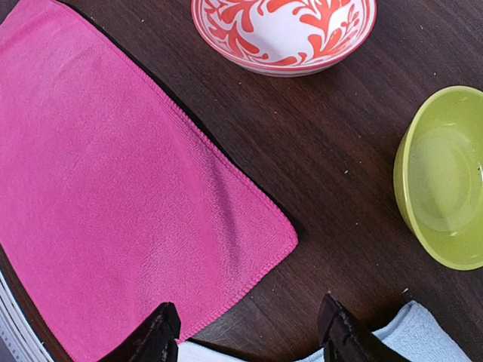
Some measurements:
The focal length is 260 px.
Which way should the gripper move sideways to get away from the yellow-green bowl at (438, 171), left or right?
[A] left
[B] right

A

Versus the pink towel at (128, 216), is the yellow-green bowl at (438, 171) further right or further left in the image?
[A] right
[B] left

A

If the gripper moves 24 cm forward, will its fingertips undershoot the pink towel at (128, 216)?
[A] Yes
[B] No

B

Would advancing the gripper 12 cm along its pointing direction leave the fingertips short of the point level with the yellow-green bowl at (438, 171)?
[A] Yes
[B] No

B

